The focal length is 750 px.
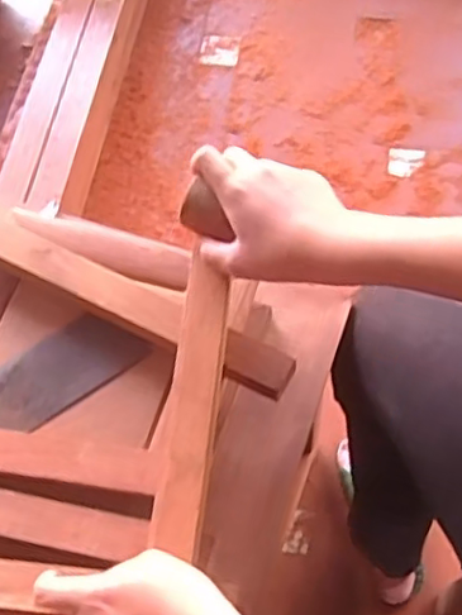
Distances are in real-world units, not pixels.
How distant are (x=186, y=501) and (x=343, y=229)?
0.705 feet

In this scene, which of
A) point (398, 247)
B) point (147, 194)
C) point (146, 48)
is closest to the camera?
point (398, 247)

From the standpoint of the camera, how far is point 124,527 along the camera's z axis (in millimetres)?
546

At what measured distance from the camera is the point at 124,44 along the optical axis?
58.30 inches

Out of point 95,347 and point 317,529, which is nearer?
point 95,347

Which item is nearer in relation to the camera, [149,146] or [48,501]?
[48,501]

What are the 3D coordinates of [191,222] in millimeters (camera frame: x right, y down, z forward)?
(-30, -65, 584)

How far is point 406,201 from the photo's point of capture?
133.2cm

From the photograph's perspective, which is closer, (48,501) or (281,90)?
(48,501)

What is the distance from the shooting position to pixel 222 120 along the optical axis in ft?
4.703

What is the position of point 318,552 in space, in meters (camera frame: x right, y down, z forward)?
(0.127, 0.354, 1.076)

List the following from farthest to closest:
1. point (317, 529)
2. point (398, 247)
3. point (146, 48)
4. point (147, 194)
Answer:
point (146, 48)
point (147, 194)
point (317, 529)
point (398, 247)

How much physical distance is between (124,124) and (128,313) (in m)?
0.901

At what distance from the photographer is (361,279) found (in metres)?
0.498

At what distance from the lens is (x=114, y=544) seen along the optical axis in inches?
21.35

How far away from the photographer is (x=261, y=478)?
66.0 centimetres

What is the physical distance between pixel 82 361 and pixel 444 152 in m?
0.937

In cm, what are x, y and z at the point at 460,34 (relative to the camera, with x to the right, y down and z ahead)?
(45.8, -54.5, 148.9)

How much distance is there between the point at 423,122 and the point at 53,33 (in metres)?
0.711

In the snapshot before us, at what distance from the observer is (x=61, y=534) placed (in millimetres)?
549

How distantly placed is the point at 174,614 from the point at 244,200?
0.901 feet

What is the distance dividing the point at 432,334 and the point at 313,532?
57.1 cm

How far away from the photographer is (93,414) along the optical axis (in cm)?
61.3
